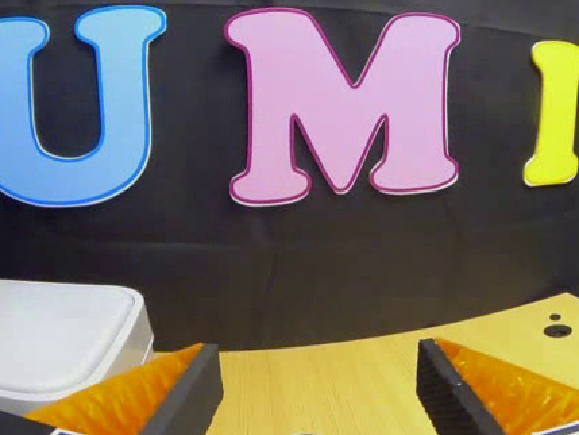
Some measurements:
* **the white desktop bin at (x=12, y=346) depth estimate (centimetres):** 25.7
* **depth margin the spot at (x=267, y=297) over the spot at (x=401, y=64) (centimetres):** 12.8
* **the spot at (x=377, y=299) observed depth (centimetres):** 73.3
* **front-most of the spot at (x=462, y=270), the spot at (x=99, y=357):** spot at (x=99, y=357)
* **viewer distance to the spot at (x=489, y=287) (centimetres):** 75.4
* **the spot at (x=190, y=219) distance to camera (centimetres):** 63.2
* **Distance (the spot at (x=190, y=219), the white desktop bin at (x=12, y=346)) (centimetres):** 39.4
